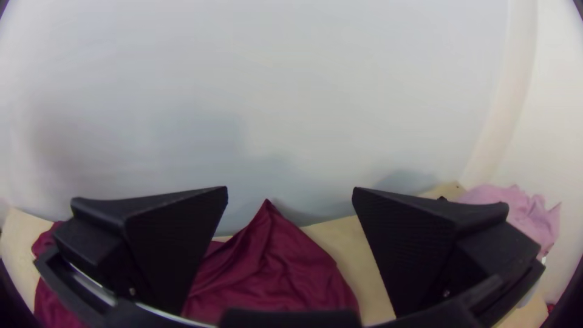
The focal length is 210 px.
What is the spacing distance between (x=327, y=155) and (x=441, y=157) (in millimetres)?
377

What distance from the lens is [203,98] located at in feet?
0.679

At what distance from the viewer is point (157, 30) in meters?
0.154

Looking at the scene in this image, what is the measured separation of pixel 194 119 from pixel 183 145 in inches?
1.44

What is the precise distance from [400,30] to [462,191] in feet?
1.259

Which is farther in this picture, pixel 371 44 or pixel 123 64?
pixel 371 44

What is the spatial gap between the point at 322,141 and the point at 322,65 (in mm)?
106

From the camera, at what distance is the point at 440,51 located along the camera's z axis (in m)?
0.279

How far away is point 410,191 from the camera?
1.529ft

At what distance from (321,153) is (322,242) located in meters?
0.128

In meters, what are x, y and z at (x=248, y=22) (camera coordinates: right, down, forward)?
(-0.044, -0.118, 0.183)

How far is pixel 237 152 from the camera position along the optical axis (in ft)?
0.831

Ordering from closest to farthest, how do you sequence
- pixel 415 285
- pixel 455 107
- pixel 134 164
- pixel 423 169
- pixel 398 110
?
pixel 415 285 → pixel 134 164 → pixel 398 110 → pixel 455 107 → pixel 423 169

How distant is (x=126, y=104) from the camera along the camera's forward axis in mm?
176

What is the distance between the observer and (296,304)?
0.180 m

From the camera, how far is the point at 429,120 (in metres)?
0.356

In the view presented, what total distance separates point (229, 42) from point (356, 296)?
322mm

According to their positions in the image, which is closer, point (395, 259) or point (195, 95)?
point (395, 259)

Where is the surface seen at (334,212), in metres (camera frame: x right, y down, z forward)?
(0.084, 0.142, 0.384)

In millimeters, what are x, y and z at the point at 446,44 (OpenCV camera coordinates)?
(284, -174, 275)

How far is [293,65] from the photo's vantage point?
22.2cm

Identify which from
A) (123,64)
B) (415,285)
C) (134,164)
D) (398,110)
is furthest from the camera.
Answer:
(398,110)

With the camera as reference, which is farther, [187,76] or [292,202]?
[292,202]
